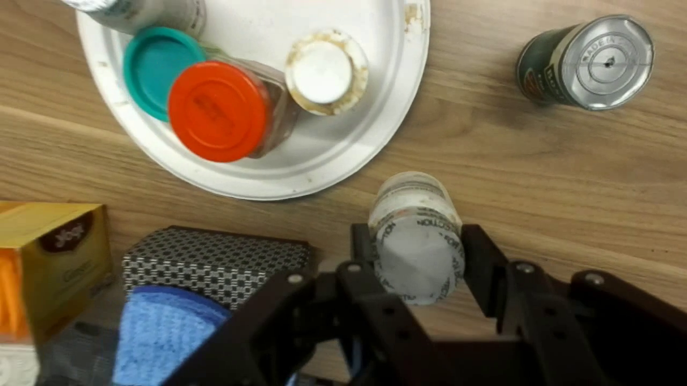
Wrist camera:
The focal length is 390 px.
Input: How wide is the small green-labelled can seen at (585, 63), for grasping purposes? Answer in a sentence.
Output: It measures about 0.044 m.
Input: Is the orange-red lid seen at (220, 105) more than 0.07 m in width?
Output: no
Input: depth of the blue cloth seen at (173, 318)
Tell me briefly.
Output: Looks like 0.232 m.
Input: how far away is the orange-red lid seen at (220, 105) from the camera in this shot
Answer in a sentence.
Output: I'd say 0.169 m.
